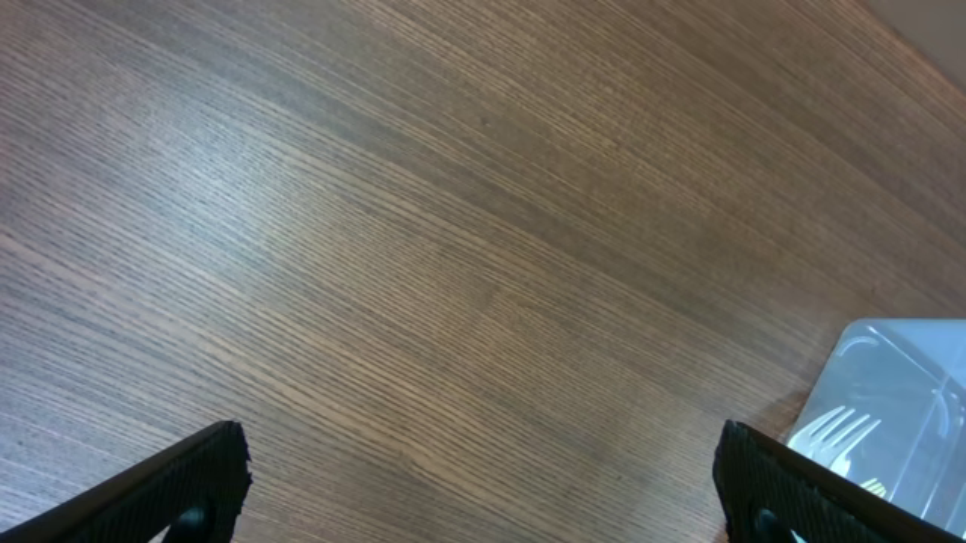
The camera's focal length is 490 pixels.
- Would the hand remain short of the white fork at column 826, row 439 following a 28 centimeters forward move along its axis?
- Nope
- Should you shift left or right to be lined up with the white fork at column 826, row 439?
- That's right.
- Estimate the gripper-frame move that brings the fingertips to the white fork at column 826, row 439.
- Move 20.7 centimeters to the right, 14.6 centimeters down and 14.8 centimeters forward.
